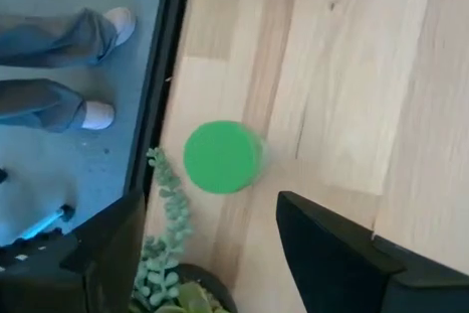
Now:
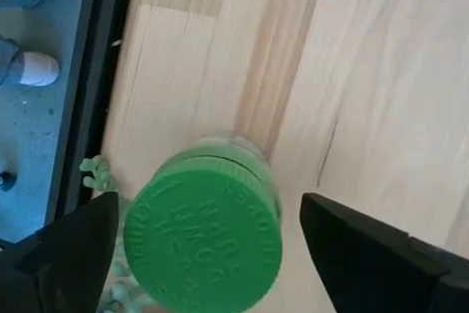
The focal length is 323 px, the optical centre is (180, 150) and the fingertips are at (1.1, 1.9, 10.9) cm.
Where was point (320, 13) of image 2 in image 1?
[288, 55]
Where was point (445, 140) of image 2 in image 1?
[372, 124]
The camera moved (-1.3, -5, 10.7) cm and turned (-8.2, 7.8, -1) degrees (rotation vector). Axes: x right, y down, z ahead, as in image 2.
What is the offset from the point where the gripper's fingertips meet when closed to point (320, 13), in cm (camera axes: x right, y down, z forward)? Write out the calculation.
Same point in image 1: (288, 55)
Lens distortion: small
Corrected for the turn = (288, 55) rotated by (8.2, -7.8, 1) degrees = (247, 8)
Disparity in x = 247 - 320 = -73 px
Pixels from centre = 247 - 180 = 67 px
Depth = (focal length * move right - pixels from centre * move ahead) / disparity = (323 * (-1.3) - 67 * 10.7) / (-73) = (-419.9 - 716.9) / (-73) = -1136.8 / (-73) = 15.6 cm
Right of the camera ≈ 6.9 cm
Down from the camera ≈ -6.7 cm
From the fingertips = (right, down, depth) - fingertips = (6.9, -6.7, 15.6) - (1.1, 1.9, 10.9) = (5.8, -8.6, 4.7) cm
Would closing now pinch that exact spot? no
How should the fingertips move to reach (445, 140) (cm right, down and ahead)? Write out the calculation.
Same point in image 1: (372, 124)
Lens distortion: small
Corrected for the turn = (372, 124) rotated by (8.2, -7.8, 1) degrees = (321, 83)
Disparity in x = 321 - 445 = -124 px
Pixels from centre = 321 - 180 = 141 px
Depth = (focal length * move right - pixels from centre * move ahead) / disparity = (323 * (-1.3) - 141 * 10.7) / (-124) = (-419.9 - 1508.7) / (-124) = -1928.6 / (-124) = 15.6 cm
Right of the camera ≈ 13.0 cm
Down from the camera ≈ -0.5 cm
From the fingertips = (right, down, depth) - fingertips = (13.0, -0.5, 15.6) - (1.1, 1.9, 10.9) = (11.9, -2.4, 4.7) cm
Would closing now pinch that exact spot? no
